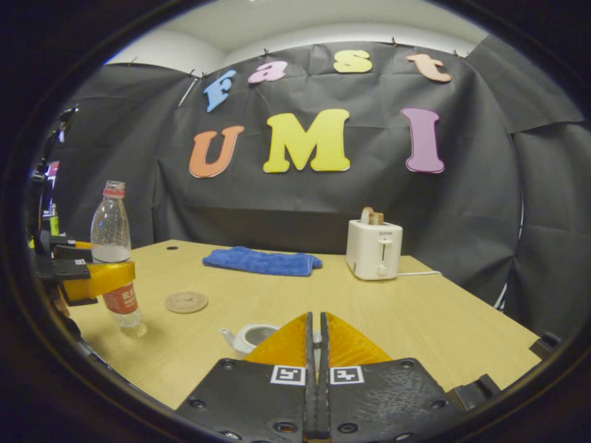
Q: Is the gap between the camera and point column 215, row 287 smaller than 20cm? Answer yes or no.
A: no
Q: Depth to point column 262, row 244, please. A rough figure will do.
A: About 82cm from the camera.
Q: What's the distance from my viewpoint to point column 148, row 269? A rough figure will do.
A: Point column 148, row 269 sits about 48cm away.
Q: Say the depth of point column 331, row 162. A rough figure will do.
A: Roughly 71cm.
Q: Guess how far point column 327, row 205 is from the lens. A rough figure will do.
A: Depth: 72cm.
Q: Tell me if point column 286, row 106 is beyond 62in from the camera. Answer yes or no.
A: no
